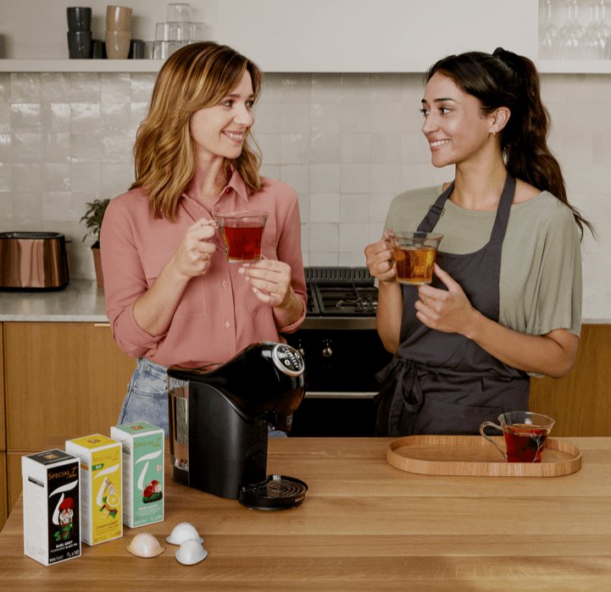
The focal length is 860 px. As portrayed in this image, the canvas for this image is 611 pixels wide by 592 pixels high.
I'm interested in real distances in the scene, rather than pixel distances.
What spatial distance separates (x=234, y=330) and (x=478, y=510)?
0.72m

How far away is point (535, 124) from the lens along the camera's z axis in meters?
2.10

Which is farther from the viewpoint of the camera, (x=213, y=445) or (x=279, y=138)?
(x=279, y=138)

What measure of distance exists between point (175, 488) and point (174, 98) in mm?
873

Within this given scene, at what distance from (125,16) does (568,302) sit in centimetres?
211

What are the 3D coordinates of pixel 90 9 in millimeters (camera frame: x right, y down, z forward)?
(-816, -1086, 3260)

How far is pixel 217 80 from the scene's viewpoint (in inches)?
74.3

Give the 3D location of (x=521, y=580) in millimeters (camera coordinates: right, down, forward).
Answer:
(312, 410, 1239)

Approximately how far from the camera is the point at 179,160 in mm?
1968

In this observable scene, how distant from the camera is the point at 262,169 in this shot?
139 inches

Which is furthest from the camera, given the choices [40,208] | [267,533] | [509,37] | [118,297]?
[40,208]

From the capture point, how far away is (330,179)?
3547mm

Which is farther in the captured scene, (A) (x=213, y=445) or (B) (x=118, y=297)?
(B) (x=118, y=297)

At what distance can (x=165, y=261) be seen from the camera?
6.36 ft

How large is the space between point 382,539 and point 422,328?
799mm

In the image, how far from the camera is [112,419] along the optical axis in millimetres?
3021

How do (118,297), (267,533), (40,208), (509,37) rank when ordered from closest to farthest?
(267,533), (118,297), (509,37), (40,208)

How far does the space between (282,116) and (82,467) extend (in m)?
2.41

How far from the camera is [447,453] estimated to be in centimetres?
174

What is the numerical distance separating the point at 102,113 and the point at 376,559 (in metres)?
2.66

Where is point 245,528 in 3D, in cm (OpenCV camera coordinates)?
(-10, 38, 139)

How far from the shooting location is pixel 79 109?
11.5ft

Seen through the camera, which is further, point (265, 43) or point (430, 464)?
point (265, 43)
